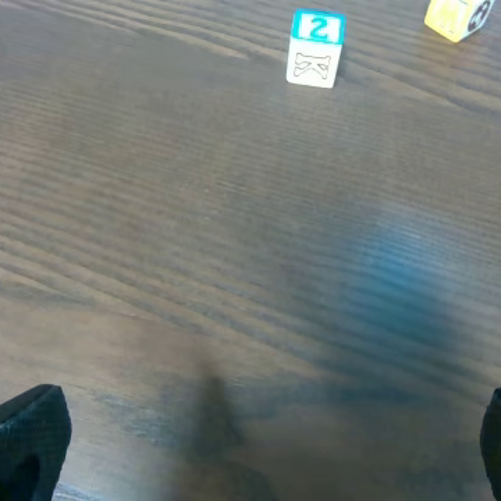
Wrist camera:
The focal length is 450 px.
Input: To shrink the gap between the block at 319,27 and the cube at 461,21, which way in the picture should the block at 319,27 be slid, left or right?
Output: right
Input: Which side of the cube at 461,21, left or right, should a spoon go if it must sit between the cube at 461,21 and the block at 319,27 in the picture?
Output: left
